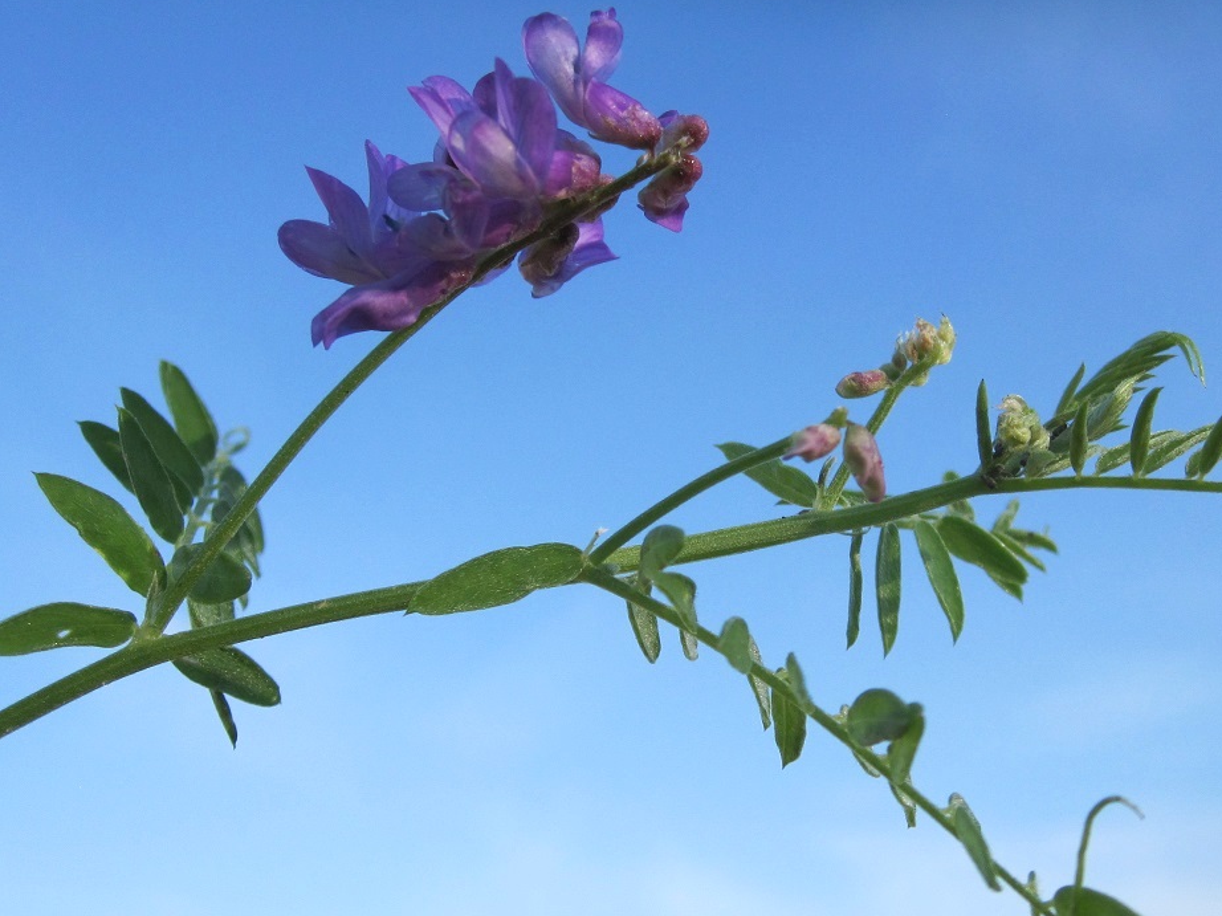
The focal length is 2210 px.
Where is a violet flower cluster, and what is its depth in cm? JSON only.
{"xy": [492, 184], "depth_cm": 22.3}
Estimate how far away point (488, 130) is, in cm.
22.0
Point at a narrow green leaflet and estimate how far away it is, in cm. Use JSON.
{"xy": [499, 579], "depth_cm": 21.9}
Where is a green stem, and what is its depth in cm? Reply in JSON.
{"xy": [377, 362], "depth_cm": 21.8}
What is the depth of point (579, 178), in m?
0.23
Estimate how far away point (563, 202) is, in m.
0.23
